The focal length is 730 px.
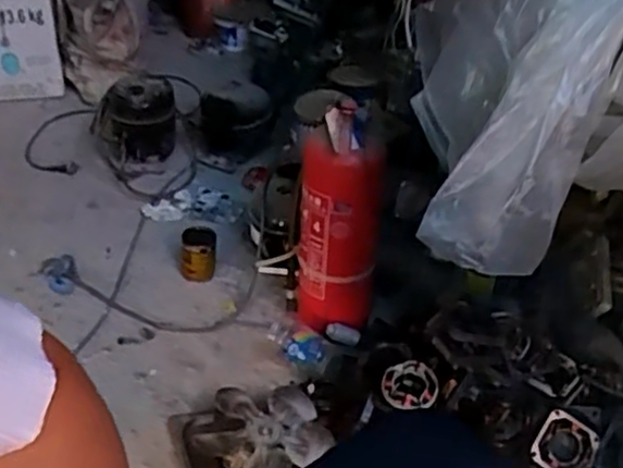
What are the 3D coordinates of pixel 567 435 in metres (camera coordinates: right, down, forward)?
(0.358, 0.282, 1.003)

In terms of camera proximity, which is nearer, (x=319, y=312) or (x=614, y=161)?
(x=614, y=161)

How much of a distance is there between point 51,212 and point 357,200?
0.750 metres

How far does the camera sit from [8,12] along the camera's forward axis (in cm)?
171.8

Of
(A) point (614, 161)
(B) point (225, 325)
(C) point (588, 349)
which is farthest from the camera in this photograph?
(B) point (225, 325)

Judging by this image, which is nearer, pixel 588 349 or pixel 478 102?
pixel 478 102

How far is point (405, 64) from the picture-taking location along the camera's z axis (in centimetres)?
159.2

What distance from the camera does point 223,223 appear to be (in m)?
1.522

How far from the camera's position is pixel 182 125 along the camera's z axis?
1.760m

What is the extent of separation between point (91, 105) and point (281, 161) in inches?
21.17

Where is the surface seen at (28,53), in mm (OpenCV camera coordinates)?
(-685, -437, 1790)

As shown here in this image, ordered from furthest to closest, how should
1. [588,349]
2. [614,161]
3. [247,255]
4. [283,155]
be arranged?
[283,155]
[247,255]
[588,349]
[614,161]

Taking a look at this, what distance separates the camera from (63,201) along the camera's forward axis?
1.571 m

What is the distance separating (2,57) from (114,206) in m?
0.547

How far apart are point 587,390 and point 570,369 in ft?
0.242

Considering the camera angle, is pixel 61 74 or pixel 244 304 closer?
pixel 244 304

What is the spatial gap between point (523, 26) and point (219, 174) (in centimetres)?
102.2

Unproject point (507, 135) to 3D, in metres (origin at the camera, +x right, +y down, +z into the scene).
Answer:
(0.194, -0.097, 0.712)

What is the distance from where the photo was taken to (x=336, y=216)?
1.105m

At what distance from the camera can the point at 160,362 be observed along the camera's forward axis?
119.9cm

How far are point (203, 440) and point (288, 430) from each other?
0.115 meters

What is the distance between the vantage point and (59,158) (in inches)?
66.02

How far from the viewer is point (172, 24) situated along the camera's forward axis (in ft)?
7.907
